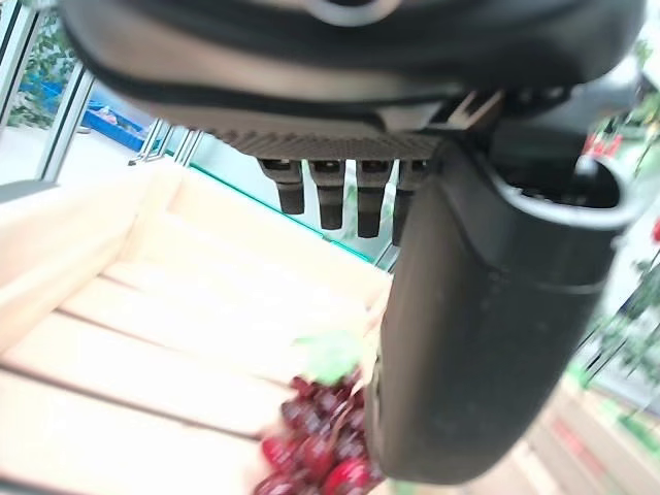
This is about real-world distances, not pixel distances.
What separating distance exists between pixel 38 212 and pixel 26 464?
12.9 cm

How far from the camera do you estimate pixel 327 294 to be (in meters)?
0.417

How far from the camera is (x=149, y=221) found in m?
0.335

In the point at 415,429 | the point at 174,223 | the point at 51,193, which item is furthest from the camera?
the point at 174,223

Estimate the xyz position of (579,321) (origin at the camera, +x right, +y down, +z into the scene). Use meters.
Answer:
(0.039, 0.011, 0.053)

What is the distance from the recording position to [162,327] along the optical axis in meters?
0.274

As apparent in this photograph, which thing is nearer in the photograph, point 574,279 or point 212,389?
point 574,279

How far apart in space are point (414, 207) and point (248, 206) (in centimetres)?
33.6

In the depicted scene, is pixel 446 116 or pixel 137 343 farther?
pixel 137 343

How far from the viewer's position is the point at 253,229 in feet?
1.239

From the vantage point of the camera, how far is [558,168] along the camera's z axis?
55 mm

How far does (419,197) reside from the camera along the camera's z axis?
6.5cm

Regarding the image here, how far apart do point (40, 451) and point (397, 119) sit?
0.231 metres

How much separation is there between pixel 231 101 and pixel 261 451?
0.245 metres

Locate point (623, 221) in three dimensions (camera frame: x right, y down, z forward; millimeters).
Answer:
(40, -5, 46)

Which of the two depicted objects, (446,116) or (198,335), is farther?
(198,335)

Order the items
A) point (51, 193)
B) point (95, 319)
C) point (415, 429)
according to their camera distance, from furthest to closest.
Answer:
point (95, 319) → point (51, 193) → point (415, 429)

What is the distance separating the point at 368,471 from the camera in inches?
8.44

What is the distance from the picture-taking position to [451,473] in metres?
0.073

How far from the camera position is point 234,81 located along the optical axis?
4.7 cm

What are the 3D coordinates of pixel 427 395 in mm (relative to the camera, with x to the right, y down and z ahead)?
(16, 29, 65)

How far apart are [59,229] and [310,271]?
0.251m
